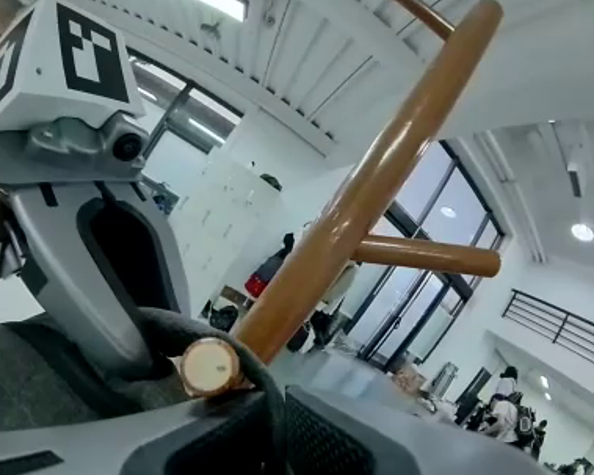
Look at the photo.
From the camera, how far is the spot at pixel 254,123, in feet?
11
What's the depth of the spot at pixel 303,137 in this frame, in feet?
11
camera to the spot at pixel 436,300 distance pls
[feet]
16
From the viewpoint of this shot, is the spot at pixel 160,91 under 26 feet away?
yes
